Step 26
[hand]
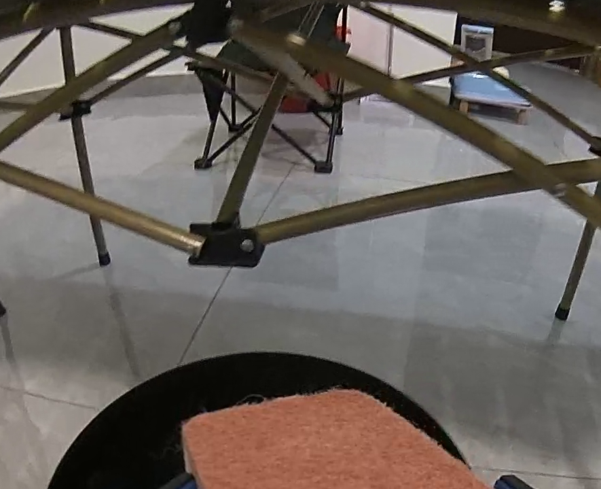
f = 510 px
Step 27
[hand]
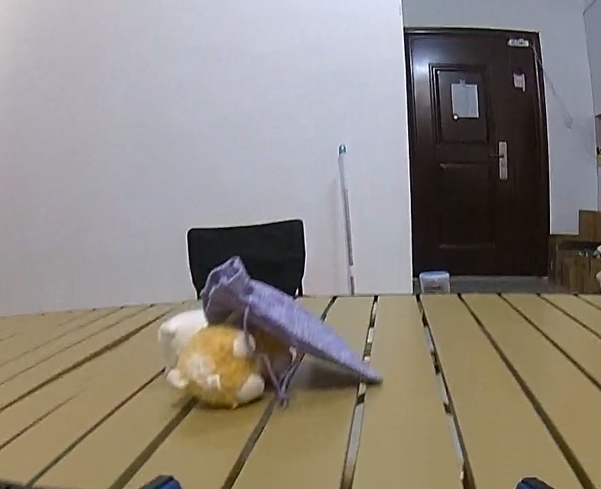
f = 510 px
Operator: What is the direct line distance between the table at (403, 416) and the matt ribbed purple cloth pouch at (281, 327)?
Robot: 0.097 meters
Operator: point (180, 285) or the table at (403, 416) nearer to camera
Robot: the table at (403, 416)
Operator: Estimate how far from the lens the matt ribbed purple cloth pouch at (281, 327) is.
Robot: 0.326 meters
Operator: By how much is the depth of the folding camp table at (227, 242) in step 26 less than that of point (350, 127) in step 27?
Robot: 1.545 meters
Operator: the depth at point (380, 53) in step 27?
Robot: 1.831 meters
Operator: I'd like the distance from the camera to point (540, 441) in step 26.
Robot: 0.537 meters
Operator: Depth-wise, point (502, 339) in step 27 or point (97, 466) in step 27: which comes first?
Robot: point (97, 466) in step 27
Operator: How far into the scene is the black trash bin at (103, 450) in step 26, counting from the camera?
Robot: 0.251 meters
